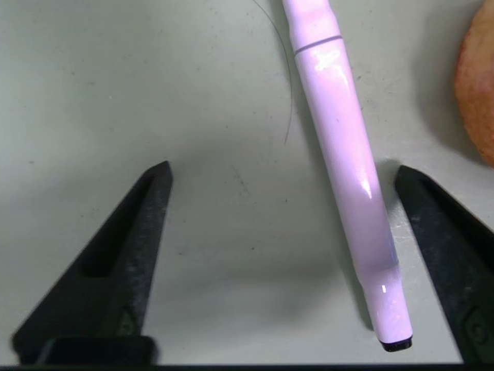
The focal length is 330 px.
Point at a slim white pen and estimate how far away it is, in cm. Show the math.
Position in the image: (319, 49)
Edges: (330, 178), (374, 166)
Size in the image = sqrt((374 - 330)^2 + (178 - 166)^2) = 46 px
True size: about 1.6 cm
Distance from the camera = focal length * true size / size in the image = 330 * 1.6 / 46 = 11.5 cm
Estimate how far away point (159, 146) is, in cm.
12.7
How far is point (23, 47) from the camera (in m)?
0.121
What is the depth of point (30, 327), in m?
0.066
